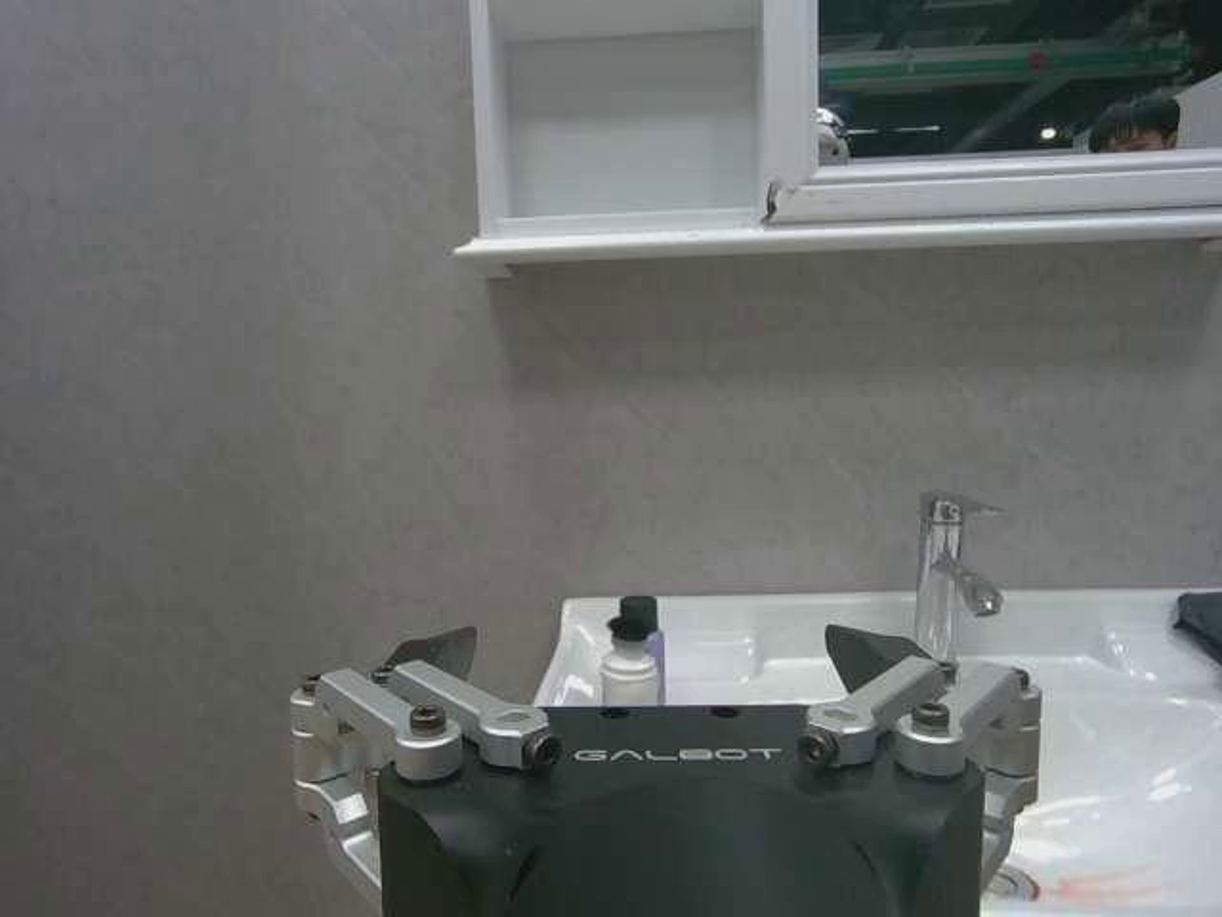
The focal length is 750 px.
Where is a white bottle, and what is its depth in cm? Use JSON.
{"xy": [631, 669], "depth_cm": 51.6}
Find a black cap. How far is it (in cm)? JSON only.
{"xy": [638, 602], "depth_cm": 65.4}
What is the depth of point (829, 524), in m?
0.844
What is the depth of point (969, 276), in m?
0.803
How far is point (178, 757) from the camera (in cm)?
92.8
